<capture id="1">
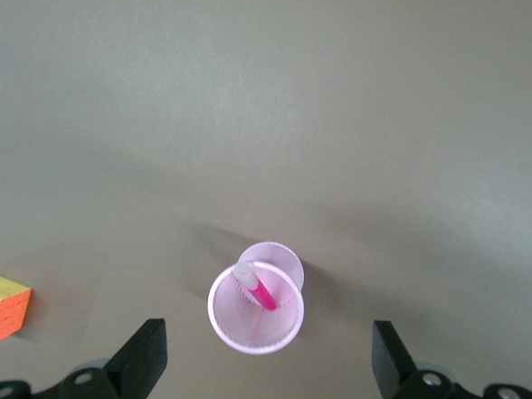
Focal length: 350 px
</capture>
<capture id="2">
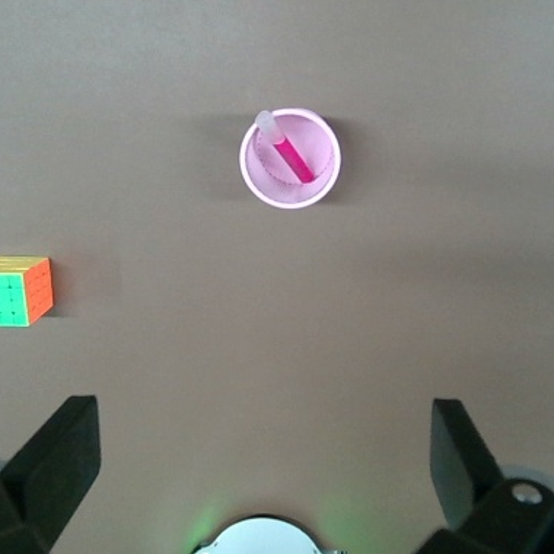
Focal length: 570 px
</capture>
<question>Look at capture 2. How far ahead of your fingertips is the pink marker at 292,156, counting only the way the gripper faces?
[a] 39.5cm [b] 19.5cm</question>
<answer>a</answer>
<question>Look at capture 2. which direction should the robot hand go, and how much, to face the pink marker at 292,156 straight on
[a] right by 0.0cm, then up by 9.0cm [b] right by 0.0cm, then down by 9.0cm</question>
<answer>a</answer>
